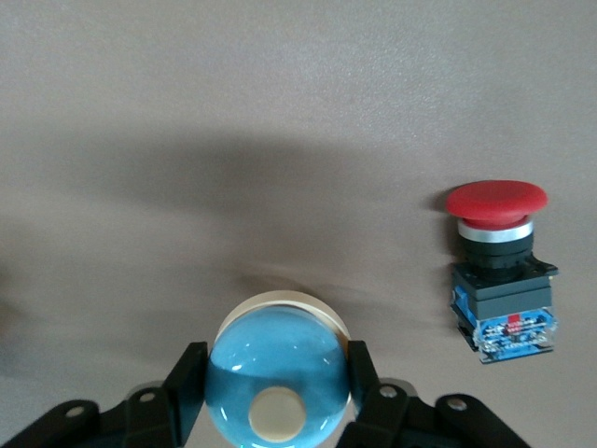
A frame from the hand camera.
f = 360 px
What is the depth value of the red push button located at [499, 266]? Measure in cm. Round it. 15 centimetres.
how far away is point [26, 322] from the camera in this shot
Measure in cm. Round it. 19 centimetres.
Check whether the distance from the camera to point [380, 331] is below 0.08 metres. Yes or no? No.
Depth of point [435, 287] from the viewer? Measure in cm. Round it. 18 centimetres.
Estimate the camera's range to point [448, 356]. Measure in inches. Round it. 8 inches.
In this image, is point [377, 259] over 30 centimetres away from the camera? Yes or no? No.
